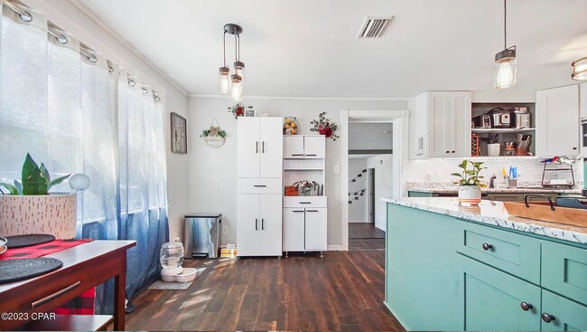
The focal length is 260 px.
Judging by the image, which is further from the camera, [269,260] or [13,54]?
[269,260]

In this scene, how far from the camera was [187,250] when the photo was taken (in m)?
3.71

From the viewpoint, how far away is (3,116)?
1.36m

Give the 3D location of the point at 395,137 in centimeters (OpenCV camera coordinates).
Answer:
(170, -47, 443)

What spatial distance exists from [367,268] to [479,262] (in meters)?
2.26

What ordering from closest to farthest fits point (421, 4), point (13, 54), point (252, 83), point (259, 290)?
1. point (13, 54)
2. point (421, 4)
3. point (259, 290)
4. point (252, 83)

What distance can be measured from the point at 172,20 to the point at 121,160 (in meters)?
1.26

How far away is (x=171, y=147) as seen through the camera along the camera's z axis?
3.48 metres

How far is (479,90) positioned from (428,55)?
1.71 m

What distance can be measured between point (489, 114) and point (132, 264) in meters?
5.06

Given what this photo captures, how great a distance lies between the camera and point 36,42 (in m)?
1.54

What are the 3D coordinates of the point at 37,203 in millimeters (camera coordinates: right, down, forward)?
(-1129, 163, 1169)

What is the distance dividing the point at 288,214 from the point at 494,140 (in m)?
3.39

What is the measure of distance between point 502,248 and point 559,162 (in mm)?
4267

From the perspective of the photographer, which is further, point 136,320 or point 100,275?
point 136,320

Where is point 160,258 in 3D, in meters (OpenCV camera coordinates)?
(-1.49, 1.03, 2.97)

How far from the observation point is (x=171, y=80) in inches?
137

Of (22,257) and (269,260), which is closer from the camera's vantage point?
(22,257)

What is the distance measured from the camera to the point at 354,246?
4.44 metres

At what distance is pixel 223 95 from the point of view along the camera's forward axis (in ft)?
13.5

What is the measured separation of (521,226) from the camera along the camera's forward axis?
102 centimetres

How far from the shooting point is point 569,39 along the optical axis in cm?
238

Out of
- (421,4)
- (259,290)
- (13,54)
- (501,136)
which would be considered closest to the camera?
(13,54)
